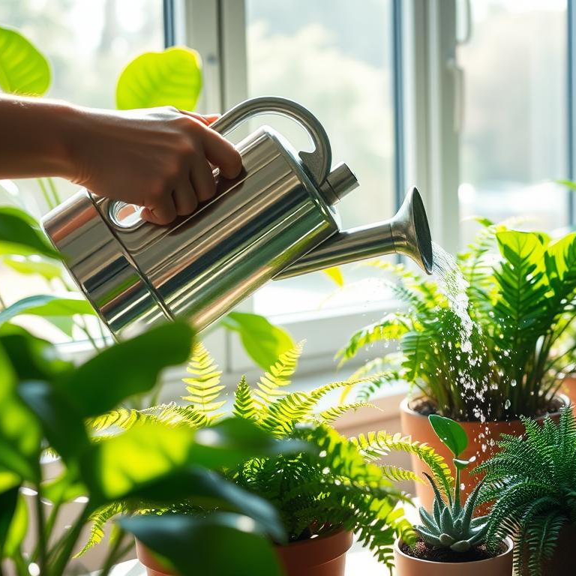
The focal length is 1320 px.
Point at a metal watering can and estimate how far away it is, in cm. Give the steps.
Pixel: (227, 233)
Endpoints: (70, 269), (415, 187)
Size in the image = sqrt((415 - 70)^2 + (269 - 187)^2) = 355 px
Actual size: about 23.7 cm
Distance = focal length * actual size / size in the image = 1320 * 23.7 / 355 = 88.1 cm
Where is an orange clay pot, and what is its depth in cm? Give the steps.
Pixel: (472, 453)
Endpoints: (413, 459), (567, 405)
Size in the image = sqrt((567 - 413)^2 + (459 - 405)^2) = 163 px
Actual size: about 13.6 cm
Distance = focal length * actual size / size in the image = 1320 * 13.6 / 163 = 110.1 cm
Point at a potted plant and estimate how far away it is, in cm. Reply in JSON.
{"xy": [485, 336], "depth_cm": 115.4}
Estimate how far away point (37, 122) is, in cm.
81.8
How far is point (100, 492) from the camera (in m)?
0.65
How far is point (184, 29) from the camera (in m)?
1.42
